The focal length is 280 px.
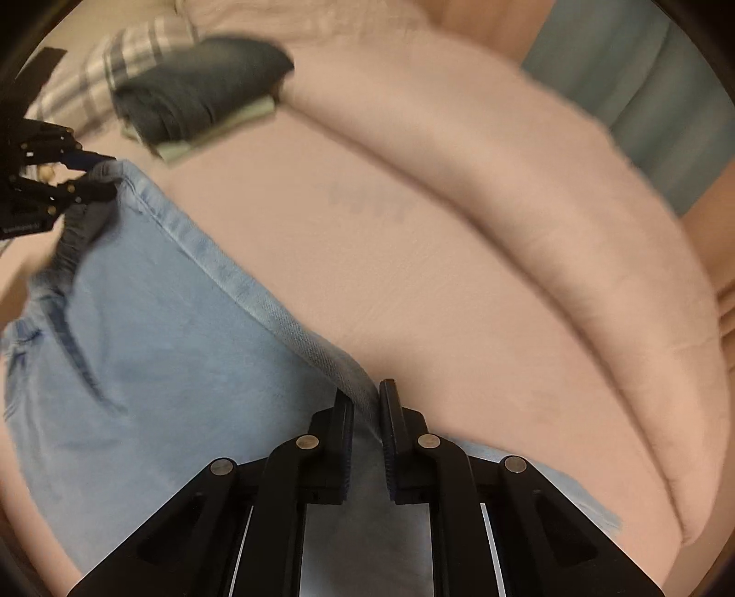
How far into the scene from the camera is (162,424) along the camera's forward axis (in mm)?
119

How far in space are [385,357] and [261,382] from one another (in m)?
0.078

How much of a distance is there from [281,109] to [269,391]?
1.108 feet

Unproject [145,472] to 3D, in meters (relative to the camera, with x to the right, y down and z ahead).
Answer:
(-0.125, 0.091, 0.105)

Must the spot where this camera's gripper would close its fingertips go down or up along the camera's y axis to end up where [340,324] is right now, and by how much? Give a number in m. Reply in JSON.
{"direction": "up", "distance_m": 0.029}

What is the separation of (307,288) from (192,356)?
8.8 centimetres

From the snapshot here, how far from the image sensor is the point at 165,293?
149mm

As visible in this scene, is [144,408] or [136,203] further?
[136,203]

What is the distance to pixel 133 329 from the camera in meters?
0.137

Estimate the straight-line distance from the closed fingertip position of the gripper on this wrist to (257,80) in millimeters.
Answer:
344

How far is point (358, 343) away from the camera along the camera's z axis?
0.180 metres

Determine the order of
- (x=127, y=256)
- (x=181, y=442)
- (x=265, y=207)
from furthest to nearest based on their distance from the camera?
(x=265, y=207)
(x=127, y=256)
(x=181, y=442)

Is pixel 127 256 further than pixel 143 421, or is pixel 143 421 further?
pixel 127 256

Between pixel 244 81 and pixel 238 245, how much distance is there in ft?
0.713

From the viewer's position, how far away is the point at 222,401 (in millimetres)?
130

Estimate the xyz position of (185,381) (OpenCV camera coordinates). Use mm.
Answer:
(-99, 38, 131)

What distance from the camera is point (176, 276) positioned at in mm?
155

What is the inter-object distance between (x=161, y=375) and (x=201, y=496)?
0.113 m

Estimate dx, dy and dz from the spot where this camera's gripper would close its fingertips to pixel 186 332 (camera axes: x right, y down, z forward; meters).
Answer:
(-0.105, -0.025, 0.012)

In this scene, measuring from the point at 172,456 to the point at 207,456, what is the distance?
0.022 meters

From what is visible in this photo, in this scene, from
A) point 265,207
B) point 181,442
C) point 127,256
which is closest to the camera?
point 181,442

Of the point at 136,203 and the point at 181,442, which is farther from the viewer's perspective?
the point at 136,203

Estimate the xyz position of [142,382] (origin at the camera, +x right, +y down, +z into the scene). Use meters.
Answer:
(-0.133, 0.041, 0.126)

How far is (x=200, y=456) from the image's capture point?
0.382ft

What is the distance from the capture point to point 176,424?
121mm

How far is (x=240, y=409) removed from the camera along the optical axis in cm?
13.0
